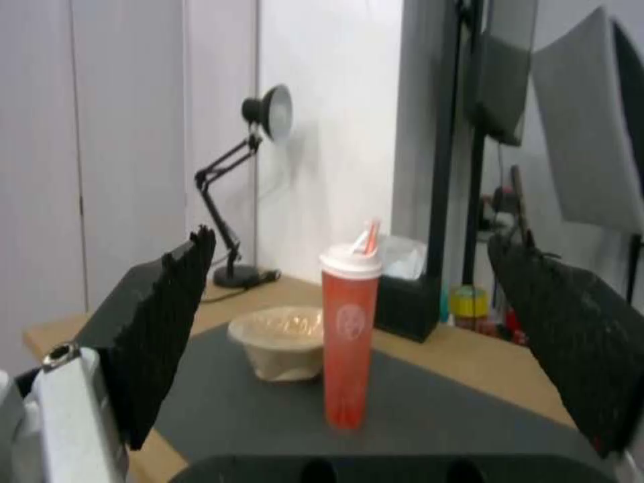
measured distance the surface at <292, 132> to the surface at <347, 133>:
21.6 cm
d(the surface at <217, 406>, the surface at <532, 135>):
266.8 cm
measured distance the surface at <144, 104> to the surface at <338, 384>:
116.6 cm
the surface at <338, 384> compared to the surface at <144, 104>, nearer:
the surface at <338, 384>
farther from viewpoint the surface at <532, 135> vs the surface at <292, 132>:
the surface at <532, 135>
